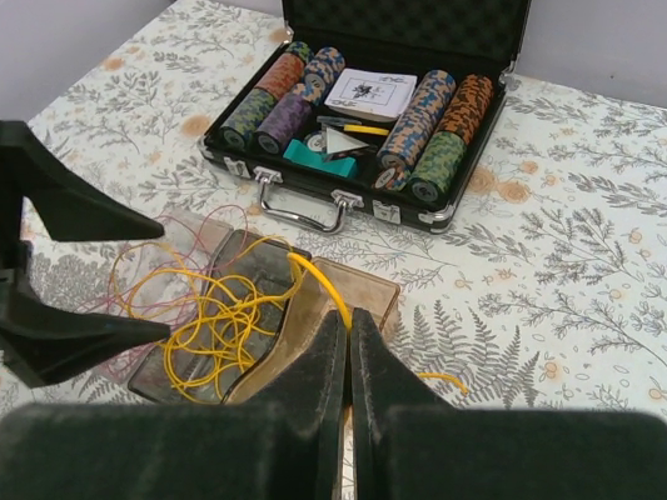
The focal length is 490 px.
> does the point at [647, 395] sit further than 30 inches away from the lens
True or false?
false
> does the point at [98, 269] sit further than 10 inches away from the lens
True or false?
true
> does the point at [169, 54] sit further than 70 inches away from the lens
True or false?
false
> does the point at [79, 380] sit further than 8 inches away from the lens
True or false?
true
> does the point at [516, 198] sit further than 14 inches away from the lens
True or false?
true
> does the point at [605, 124] sit further than 15 inches away from the lens
True or false?
true
> What's the length of the vector from the point at [254, 381] to the point at [647, 395] in inches?
12.1 inches
> Give the depth of the point at [254, 381] relative to the camera. Measure in inches.
15.0 inches
